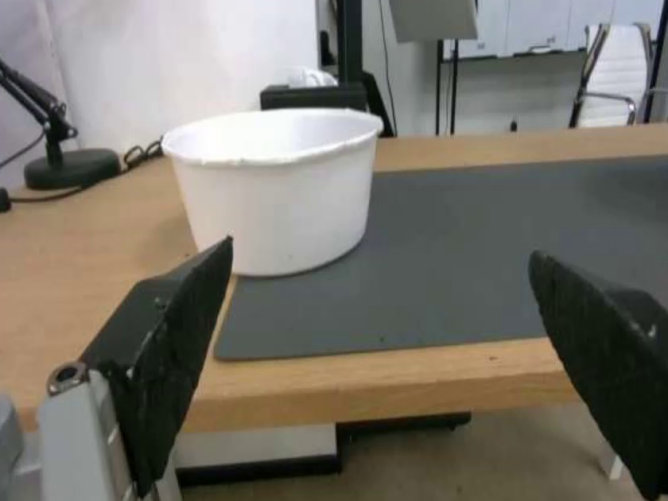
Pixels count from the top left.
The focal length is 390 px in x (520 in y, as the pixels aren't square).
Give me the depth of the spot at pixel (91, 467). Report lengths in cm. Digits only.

6.5

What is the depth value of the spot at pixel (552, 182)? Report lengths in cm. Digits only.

56.8

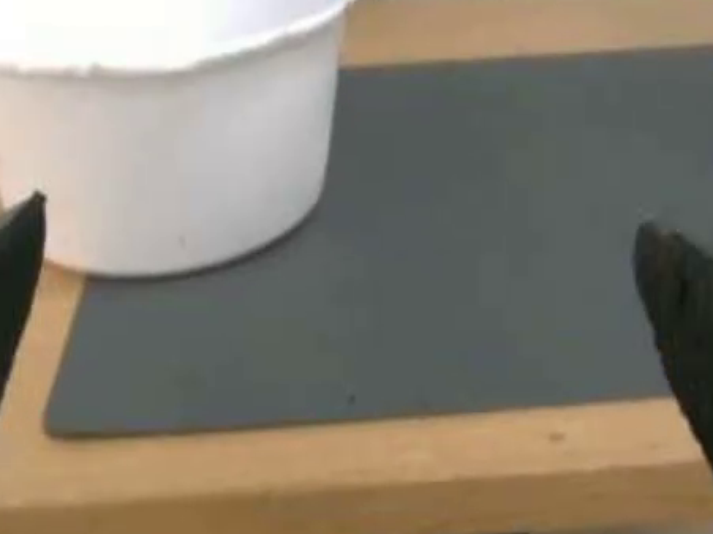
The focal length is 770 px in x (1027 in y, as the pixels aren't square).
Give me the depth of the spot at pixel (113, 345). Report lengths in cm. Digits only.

35.2

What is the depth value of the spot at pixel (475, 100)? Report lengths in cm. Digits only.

60.9

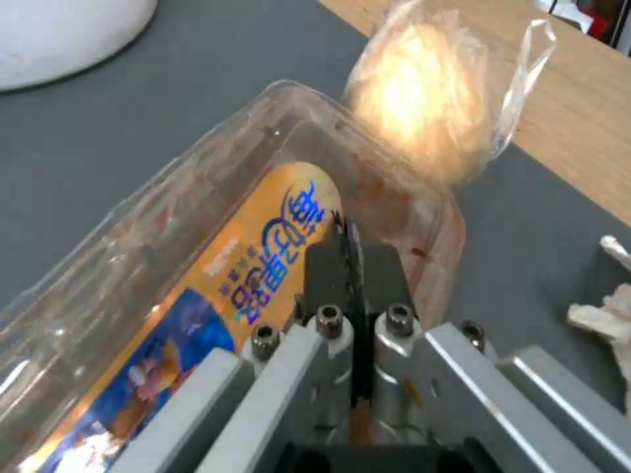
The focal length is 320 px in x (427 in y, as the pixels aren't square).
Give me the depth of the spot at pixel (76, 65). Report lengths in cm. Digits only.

18.9

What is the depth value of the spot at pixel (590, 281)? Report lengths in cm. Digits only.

16.0

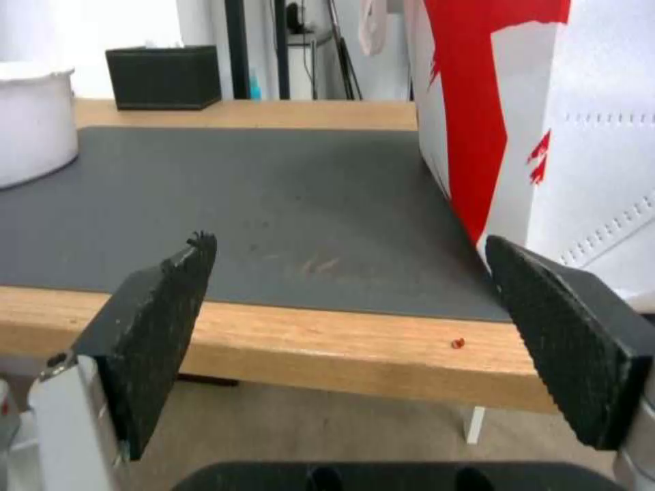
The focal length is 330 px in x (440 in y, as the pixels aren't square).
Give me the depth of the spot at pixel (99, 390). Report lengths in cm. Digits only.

7.6

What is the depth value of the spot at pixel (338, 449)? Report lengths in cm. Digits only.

101.9

